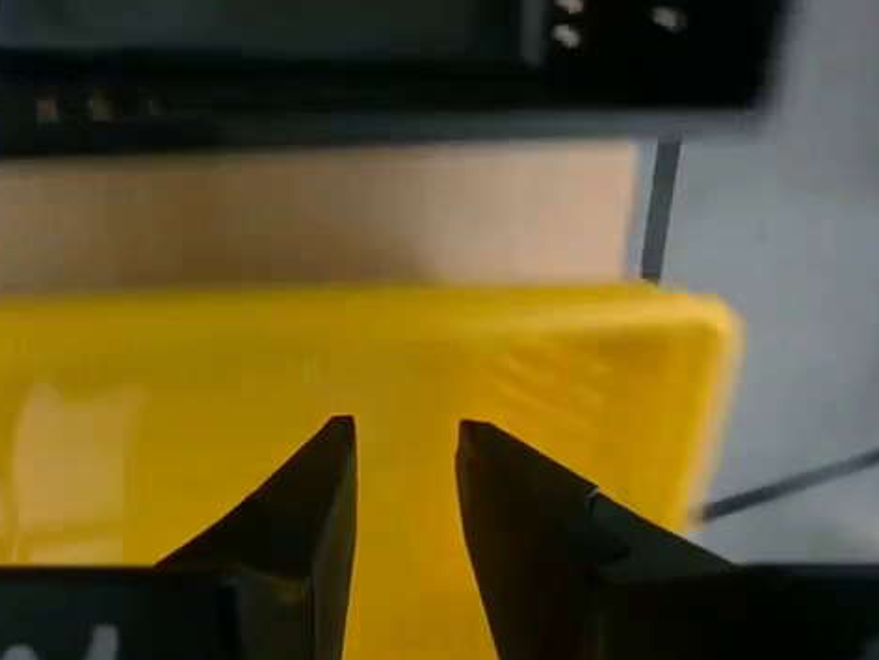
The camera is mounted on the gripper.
1. How far must the arm move sideways so the gripper is aligned with the yellow basket at (138, 424)? [millimetres]
Measured left/right from the fingertips, the yellow basket at (138, 424) sits 75 millimetres left.
2. Depth estimate for the yellow basket at (138, 424), please. [millimetres]
The z-distance from the camera to the yellow basket at (138, 424) is 175 millimetres.
